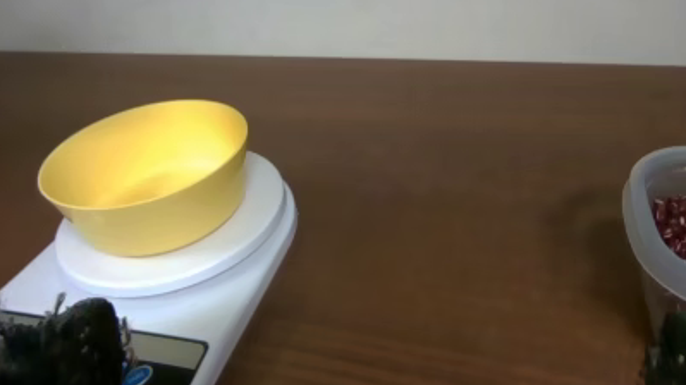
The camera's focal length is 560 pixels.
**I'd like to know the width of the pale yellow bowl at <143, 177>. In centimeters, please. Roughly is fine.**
About 11 cm

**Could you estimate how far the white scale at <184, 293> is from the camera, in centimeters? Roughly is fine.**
About 31 cm

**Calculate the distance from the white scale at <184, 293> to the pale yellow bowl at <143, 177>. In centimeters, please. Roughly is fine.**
About 11 cm

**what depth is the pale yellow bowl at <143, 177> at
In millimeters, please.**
About 385 mm

